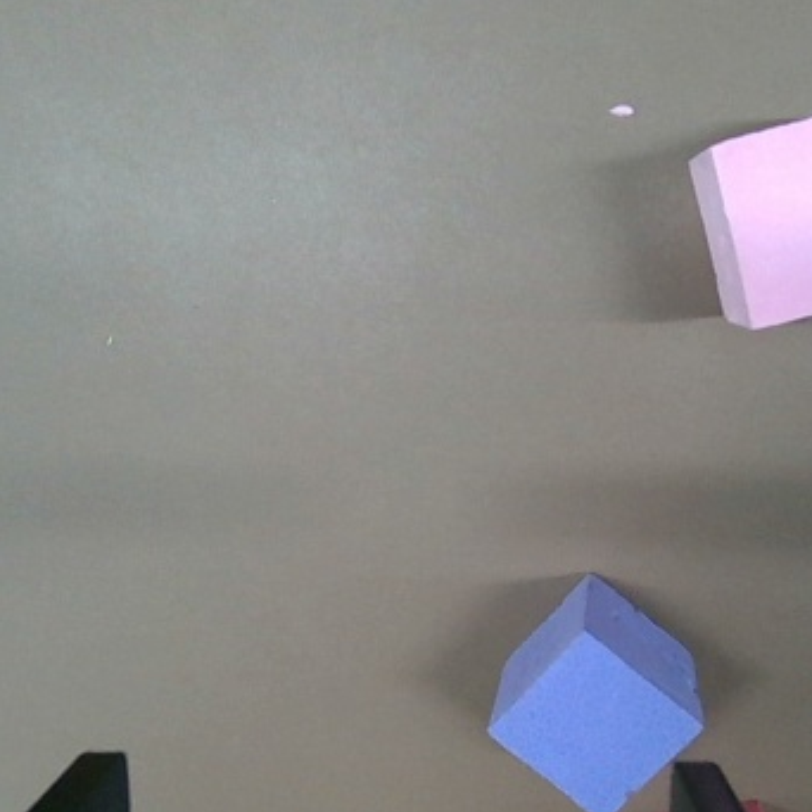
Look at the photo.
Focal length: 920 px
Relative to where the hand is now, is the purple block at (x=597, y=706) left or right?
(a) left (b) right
b
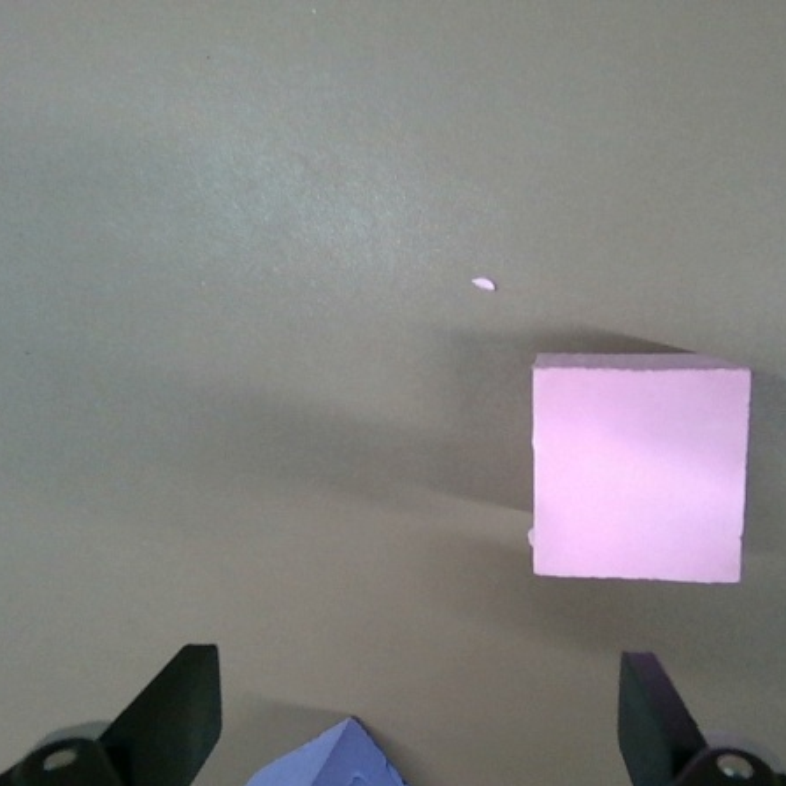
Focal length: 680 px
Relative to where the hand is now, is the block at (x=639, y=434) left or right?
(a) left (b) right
b
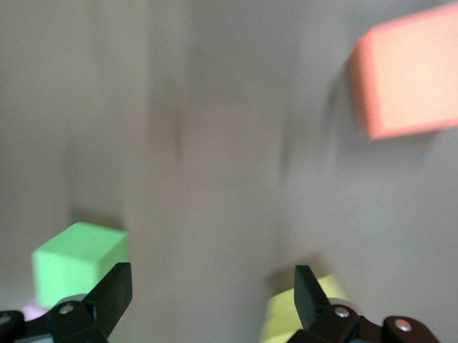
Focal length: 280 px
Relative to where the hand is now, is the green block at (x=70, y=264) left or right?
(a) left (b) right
a
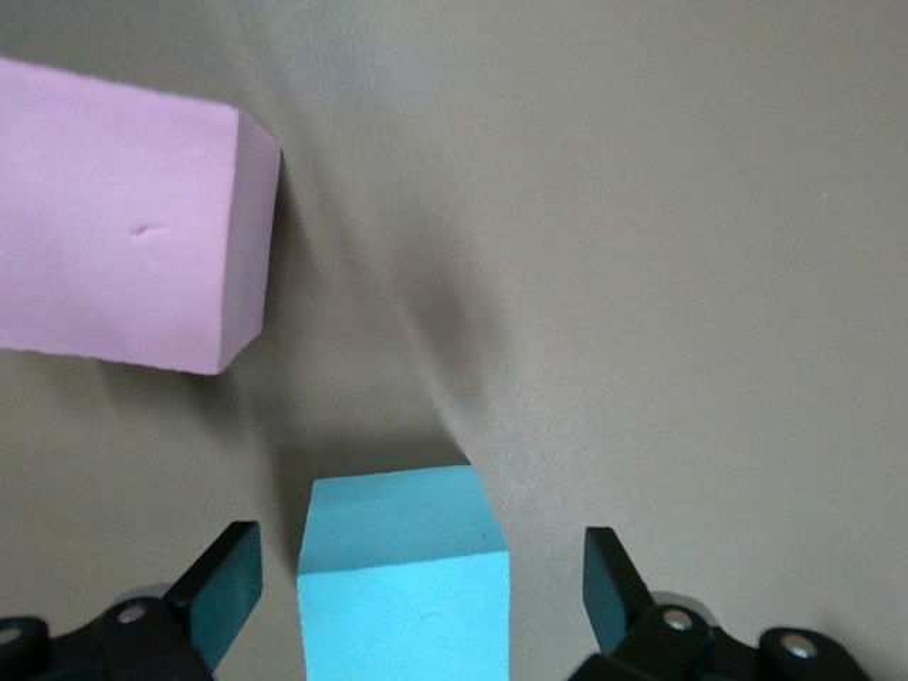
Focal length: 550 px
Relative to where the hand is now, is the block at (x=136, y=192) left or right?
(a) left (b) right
a
